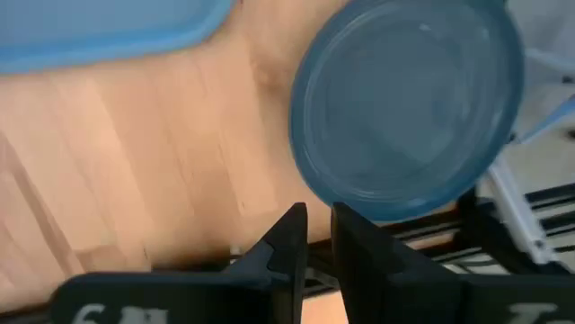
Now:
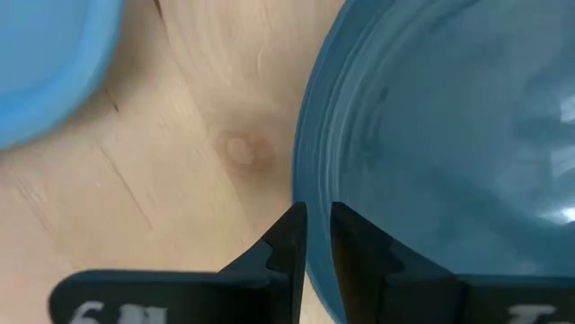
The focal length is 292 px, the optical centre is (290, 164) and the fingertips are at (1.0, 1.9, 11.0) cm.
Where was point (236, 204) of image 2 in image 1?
[257, 106]
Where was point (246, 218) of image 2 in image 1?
[260, 115]
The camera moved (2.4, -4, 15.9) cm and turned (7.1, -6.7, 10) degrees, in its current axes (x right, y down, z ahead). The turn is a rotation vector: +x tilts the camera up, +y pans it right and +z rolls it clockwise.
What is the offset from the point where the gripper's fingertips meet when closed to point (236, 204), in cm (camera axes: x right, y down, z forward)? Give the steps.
Match in image 1: (257, 106)
Lens distortion: small
Without the rotation = (257, 106) rotated by (-7.1, 6.7, -10) degrees = (285, 147)
Disparity in y = 147 - 204 = -57 px
Pixels from centre = 147 - 164 = -17 px
Depth = (focal length · move down - pixels from centre · move ahead) / disparity = (292 · (-4) - (-17) · 15.9) / (-57) = (-1168 - (-270.3)) / (-57) = -897.7 / (-57) = 15.7 cm
Right of the camera = (x - centre x) · depth / focal length = (236 - 290) · 15.7 / 292 = -2.9 cm
Down from the camera = (y - centre y) · depth / focal length = (204 - 164) · 15.7 / 292 = 2.2 cm
From the fingertips = (right, down, depth) - fingertips = (-2.9, 2.2, 15.7) - (1.0, 1.9, 11.0) = (-3.9, 0.3, 4.7) cm
Between the fingers? no
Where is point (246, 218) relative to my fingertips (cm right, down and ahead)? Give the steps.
Match in image 1: (260, 115)
Lens distortion: small
Without the rotation = (260, 115) rotated by (-7.1, 6.7, -10) degrees = (290, 155)
Disparity in y = 155 - 218 = -63 px
Pixels from centre = 155 - 164 = -9 px
Depth = (focal length · move down - pixels from centre · move ahead) / disparity = (292 · (-4) - (-9) · 15.9) / (-63) = (-1168 - (-143.1)) / (-63) = -1024.9 / (-63) = 16.3 cm
Right of the camera = (x - centre x) · depth / focal length = (246 - 290) · 16.3 / 292 = -2.5 cm
Down from the camera = (y - centre y) · depth / focal length = (218 - 164) · 16.3 / 292 = 3.0 cm
From the fingertips = (right, down, depth) - fingertips = (-2.5, 3.0, 16.3) - (1.0, 1.9, 11.0) = (-3.5, 1.1, 5.3) cm
Between the fingers? no
